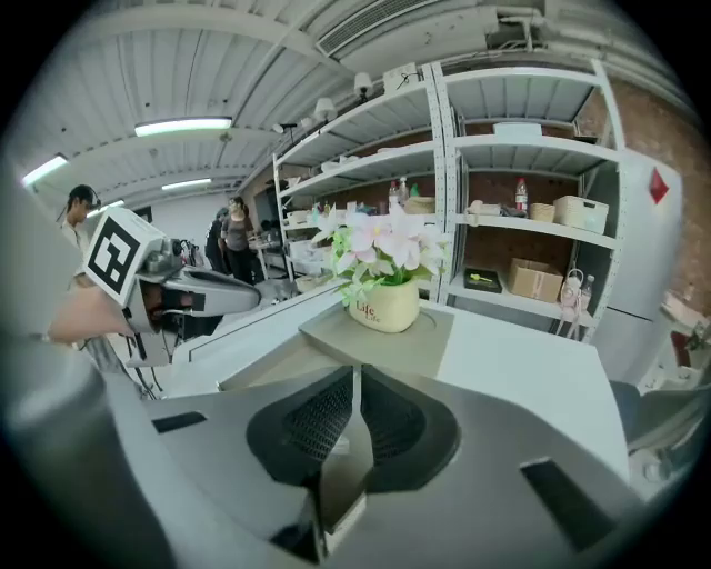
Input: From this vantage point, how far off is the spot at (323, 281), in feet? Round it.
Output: 5 feet.
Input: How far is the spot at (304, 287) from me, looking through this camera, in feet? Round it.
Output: 7 feet.
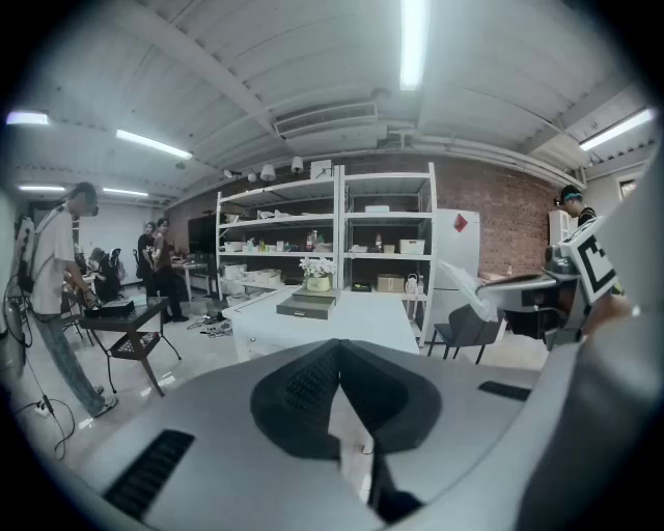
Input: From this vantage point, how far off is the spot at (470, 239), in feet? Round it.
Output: 4 feet.
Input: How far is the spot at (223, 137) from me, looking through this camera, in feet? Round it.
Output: 6 feet.
